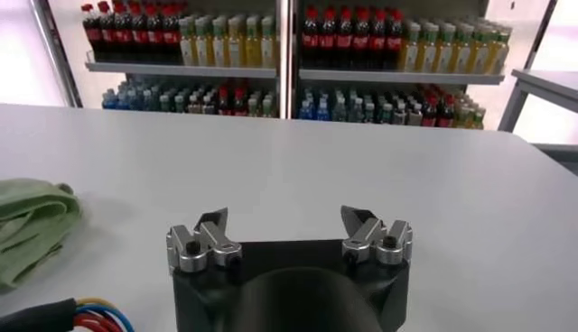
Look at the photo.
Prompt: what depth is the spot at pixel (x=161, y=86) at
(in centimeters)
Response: 151.6 cm

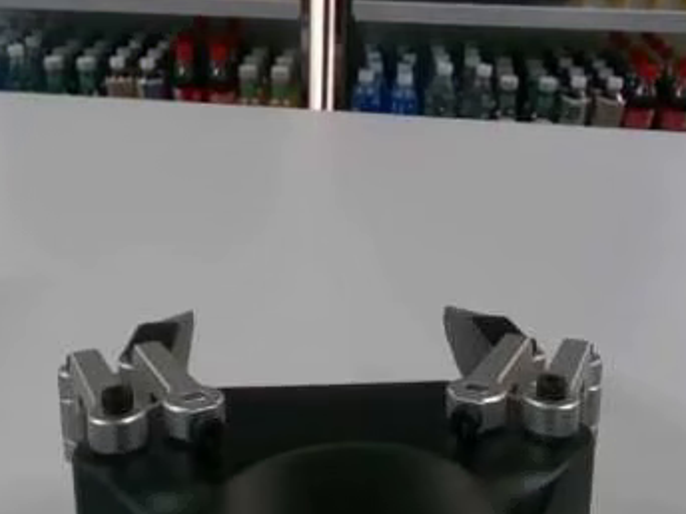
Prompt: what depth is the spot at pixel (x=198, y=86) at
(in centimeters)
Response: 137.3 cm

